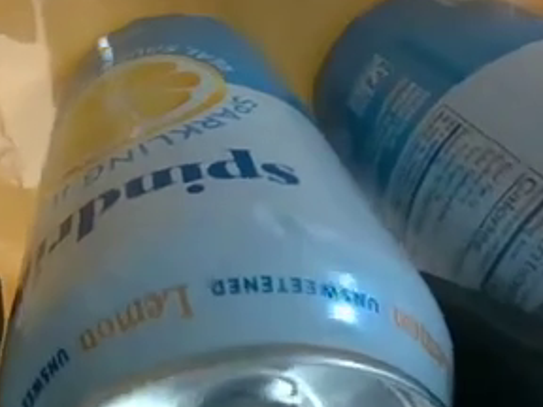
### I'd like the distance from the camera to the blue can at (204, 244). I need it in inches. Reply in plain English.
Seen from the camera, the blue can at (204, 244) lies at a depth of 2.8 inches.

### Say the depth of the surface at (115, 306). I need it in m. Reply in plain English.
The surface at (115, 306) is at a depth of 0.067 metres.

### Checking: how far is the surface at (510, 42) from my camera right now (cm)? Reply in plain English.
In this image, the depth of the surface at (510, 42) is roughly 13.4 centimetres.

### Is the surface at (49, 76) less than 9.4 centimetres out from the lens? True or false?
False.

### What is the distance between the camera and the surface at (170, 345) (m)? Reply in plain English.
The surface at (170, 345) has a depth from the camera of 0.064 metres.

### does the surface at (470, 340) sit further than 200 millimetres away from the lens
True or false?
False.

